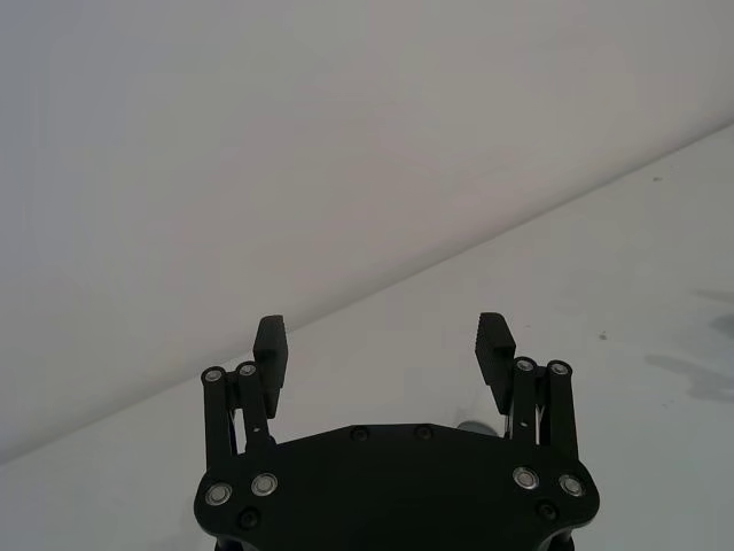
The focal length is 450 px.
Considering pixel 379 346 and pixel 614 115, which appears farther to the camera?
pixel 614 115

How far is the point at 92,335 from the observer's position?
11.43 inches

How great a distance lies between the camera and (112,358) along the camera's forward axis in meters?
0.303

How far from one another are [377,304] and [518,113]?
22.6 cm

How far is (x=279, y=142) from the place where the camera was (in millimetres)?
305

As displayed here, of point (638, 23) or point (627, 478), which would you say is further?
point (638, 23)

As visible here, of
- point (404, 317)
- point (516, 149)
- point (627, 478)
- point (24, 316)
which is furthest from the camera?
point (516, 149)

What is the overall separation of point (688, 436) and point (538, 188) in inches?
11.97

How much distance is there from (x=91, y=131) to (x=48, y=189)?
0.132 feet

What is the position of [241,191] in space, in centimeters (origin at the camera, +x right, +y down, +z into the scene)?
(-8.4, -5.8, 30.6)

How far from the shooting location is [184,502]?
0.226m

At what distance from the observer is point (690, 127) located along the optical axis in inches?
22.23

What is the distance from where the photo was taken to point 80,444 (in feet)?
0.884

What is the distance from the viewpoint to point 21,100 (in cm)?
22.6

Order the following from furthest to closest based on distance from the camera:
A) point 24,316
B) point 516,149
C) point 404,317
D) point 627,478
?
point 516,149 > point 404,317 > point 24,316 > point 627,478

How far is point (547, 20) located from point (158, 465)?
17.52 inches

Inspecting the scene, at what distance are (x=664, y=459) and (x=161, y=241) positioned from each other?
1.011 ft

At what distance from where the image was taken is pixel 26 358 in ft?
0.899

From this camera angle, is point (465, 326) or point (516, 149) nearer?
point (465, 326)

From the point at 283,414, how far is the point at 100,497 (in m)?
0.102

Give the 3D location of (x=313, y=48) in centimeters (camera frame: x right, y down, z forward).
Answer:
(-3.4, -14.9, 29.2)

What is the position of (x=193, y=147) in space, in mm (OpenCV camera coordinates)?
(-107, -80, 278)

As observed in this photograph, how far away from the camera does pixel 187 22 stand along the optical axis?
24.9cm
